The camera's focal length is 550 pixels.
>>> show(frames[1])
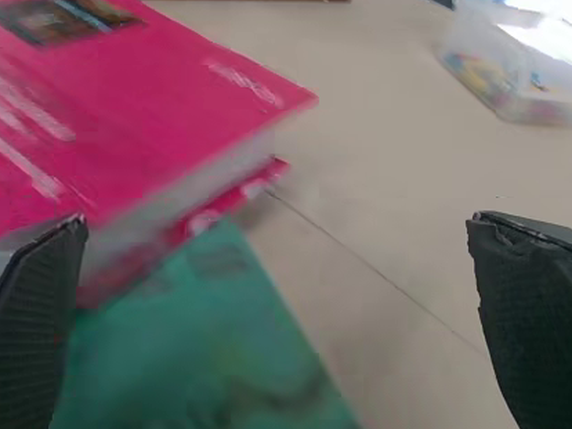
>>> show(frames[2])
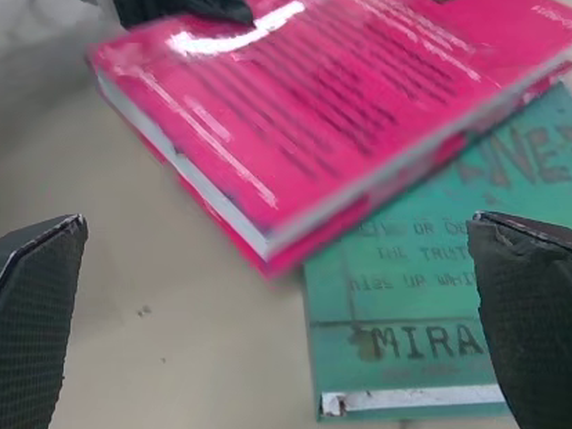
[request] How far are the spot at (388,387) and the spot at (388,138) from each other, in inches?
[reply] 4.4
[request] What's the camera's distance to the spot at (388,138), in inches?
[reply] 10.4
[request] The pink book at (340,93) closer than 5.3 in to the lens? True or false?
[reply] False.
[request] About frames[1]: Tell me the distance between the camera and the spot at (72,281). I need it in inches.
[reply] 3.6
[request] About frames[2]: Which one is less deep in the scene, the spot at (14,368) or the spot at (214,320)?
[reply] spot at (14,368)
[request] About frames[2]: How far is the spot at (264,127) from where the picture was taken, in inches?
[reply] 10.4
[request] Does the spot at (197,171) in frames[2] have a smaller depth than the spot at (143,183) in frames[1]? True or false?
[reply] False.
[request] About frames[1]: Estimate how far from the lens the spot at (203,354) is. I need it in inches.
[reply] 5.3
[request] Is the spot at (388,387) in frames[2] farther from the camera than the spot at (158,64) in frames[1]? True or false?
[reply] True.
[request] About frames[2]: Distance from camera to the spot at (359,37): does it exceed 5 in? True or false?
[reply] True.
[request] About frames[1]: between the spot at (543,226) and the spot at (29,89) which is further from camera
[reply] spot at (29,89)
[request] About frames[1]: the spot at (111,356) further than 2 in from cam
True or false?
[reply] True.
